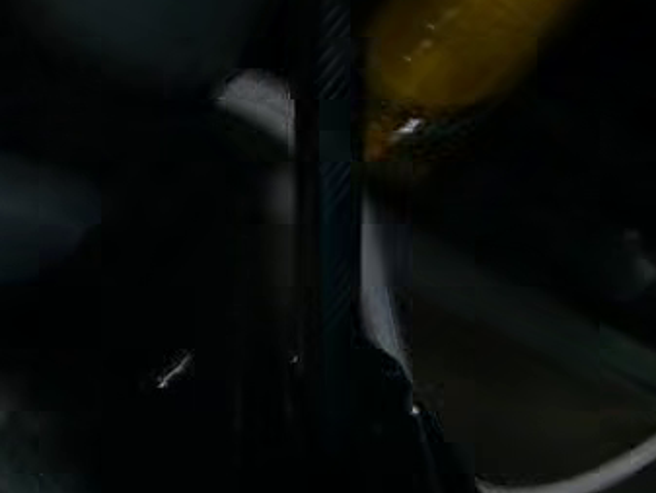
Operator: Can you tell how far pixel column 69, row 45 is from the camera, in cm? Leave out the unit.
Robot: 31.4
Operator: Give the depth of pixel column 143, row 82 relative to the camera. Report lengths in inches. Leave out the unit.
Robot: 13.0
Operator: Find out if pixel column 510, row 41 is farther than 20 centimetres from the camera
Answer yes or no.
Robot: Yes
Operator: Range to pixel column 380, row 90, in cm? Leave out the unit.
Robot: 40.9
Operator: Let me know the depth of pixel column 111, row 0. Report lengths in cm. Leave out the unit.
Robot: 30.5
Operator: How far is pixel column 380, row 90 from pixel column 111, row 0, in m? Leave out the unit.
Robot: 0.153
